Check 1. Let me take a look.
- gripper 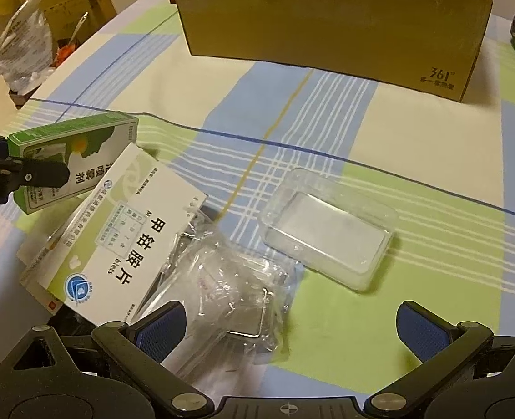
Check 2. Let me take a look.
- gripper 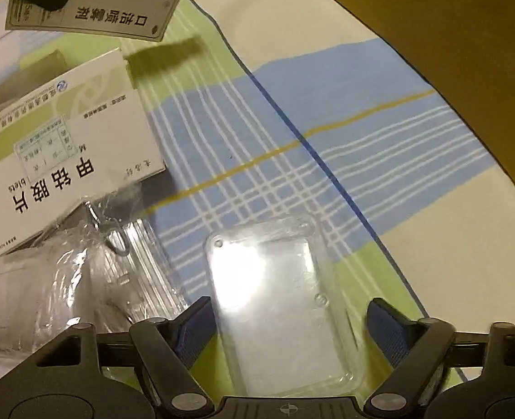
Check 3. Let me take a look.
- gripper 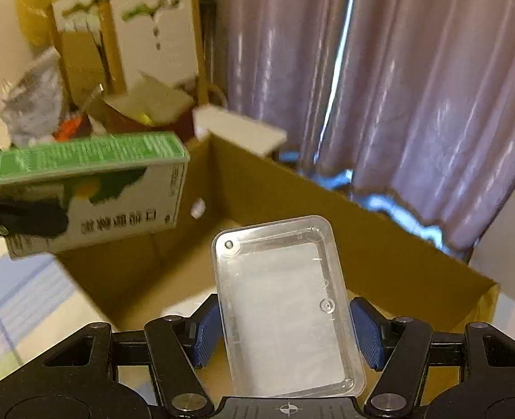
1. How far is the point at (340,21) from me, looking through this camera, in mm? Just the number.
1113
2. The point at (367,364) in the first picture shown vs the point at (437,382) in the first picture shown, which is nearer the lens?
point at (437,382) in the first picture shown
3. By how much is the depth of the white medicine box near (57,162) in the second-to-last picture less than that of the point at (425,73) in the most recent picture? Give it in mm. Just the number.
908
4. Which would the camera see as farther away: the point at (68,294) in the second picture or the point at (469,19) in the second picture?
point at (469,19) in the second picture
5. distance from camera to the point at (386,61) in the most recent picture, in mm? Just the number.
1111
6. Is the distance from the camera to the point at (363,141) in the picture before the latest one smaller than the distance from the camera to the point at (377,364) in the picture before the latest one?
no
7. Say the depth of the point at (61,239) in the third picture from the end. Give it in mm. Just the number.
200
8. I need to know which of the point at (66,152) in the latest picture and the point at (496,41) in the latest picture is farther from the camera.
point at (496,41) in the latest picture
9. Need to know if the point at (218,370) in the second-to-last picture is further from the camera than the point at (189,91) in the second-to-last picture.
no
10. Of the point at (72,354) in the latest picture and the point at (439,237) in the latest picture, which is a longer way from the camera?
point at (439,237) in the latest picture
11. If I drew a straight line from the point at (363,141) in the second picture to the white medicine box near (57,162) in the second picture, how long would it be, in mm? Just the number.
182
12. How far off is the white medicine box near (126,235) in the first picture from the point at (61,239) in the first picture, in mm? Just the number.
47
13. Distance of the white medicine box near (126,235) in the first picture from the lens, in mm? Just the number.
216
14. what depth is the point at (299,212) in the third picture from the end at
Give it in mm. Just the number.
259
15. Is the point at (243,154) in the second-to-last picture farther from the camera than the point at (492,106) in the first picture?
no
